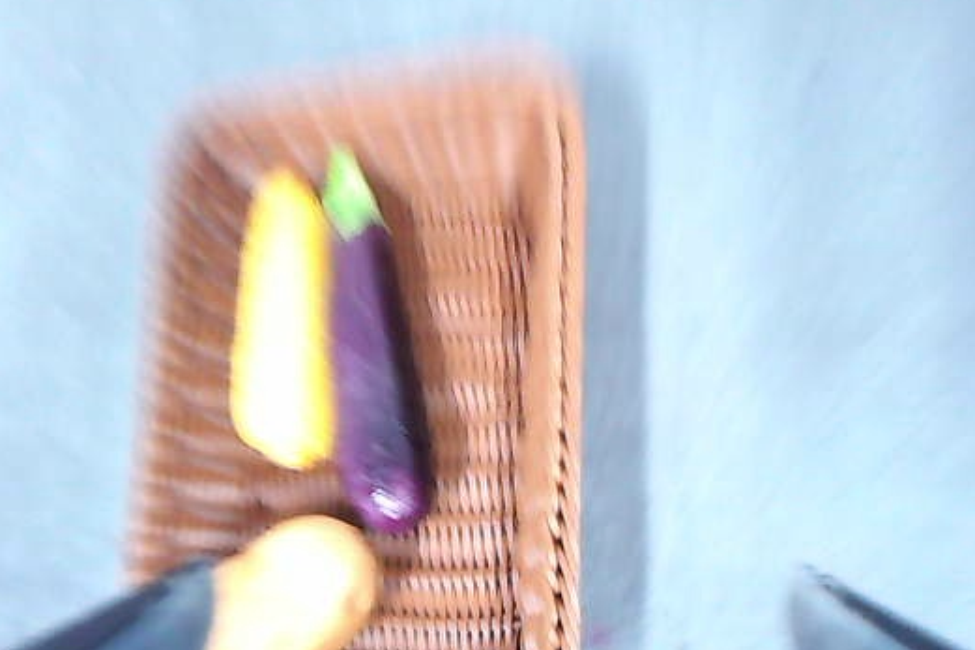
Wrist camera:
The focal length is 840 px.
Do you disagree or agree: the gripper isn't to the right of the dark purple eggplant located at (380,420) in the wrist camera image.
disagree
Want the yellow vegetable located at (281,373) closer to the image centre? Push it from which side, left or right?
left
